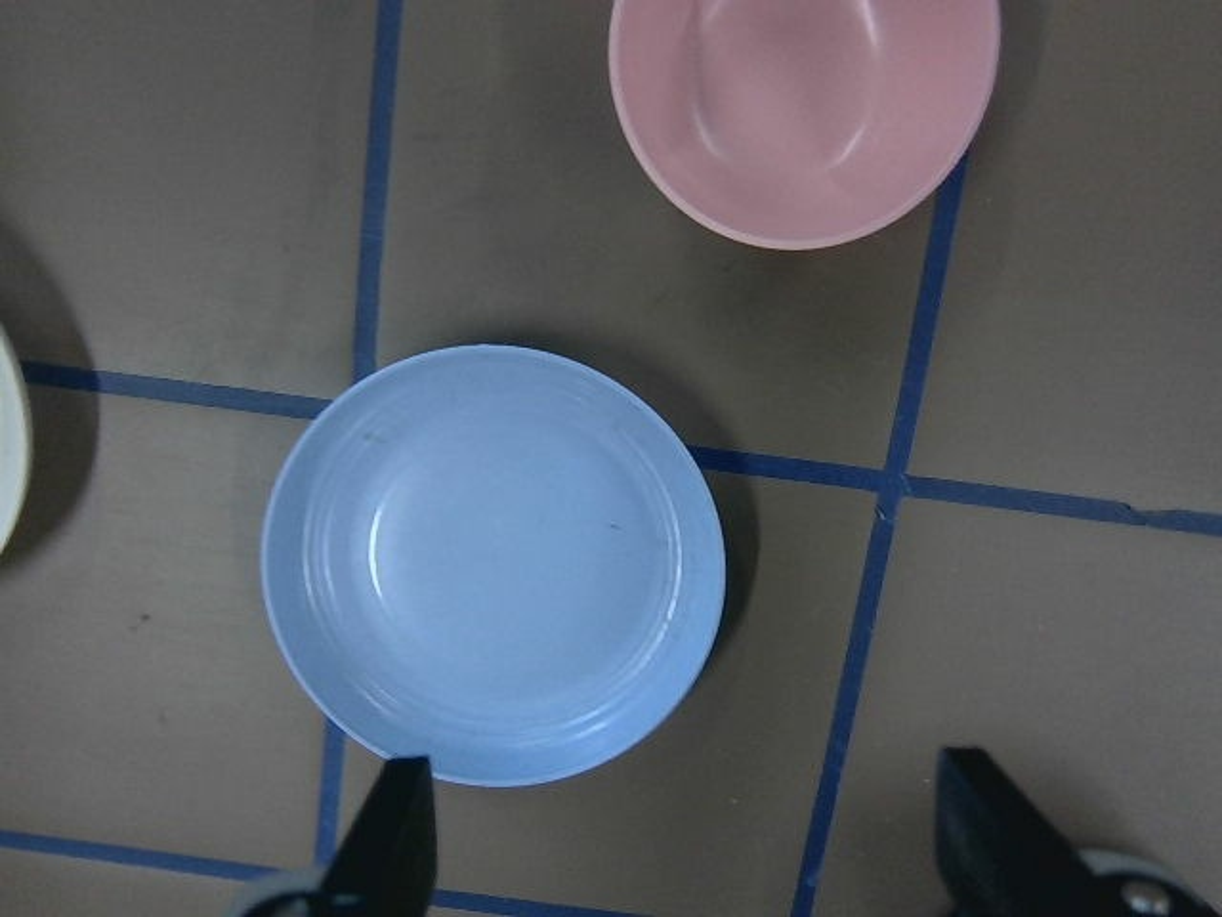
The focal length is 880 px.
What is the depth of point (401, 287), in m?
0.384
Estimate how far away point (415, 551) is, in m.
0.404
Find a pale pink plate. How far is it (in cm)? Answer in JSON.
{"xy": [795, 123], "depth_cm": 35.8}
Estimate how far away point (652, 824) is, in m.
0.433
